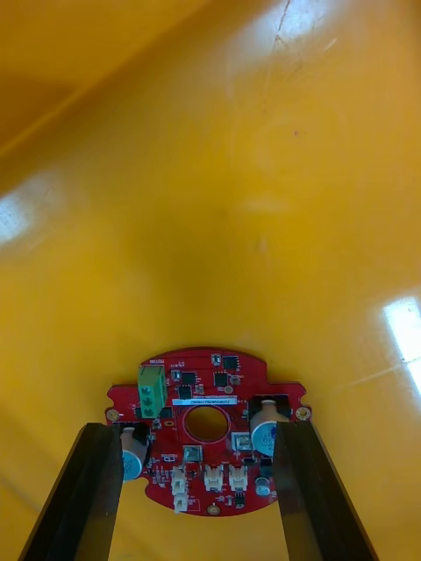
Prompt: What is the true length of the green connector, not its size in pixels in m?
Response: 0.021

Prompt: At what distance from the camera does the green connector appear in m?
Response: 0.134

Prompt: distance camera the circuit board
Use m.
Response: 0.145

